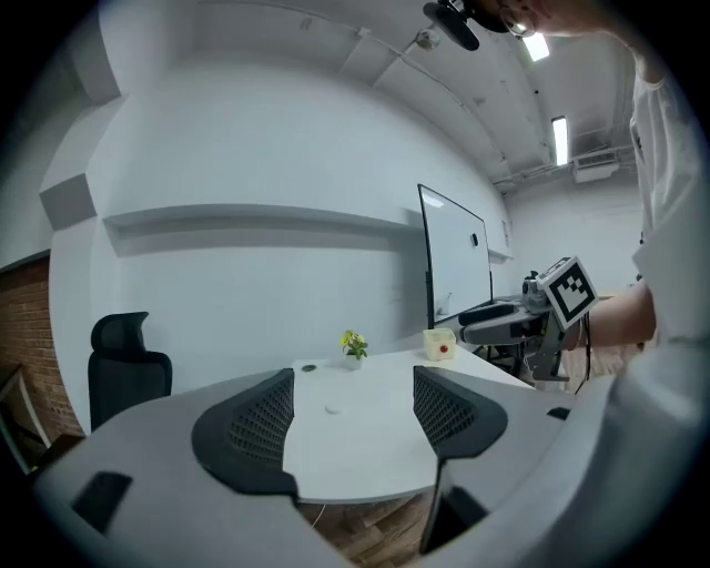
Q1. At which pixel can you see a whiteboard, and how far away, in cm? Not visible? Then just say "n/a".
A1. 455,261, 111.1 centimetres

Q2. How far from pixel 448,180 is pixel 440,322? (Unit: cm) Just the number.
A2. 159.5

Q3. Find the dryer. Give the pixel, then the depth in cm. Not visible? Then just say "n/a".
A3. n/a

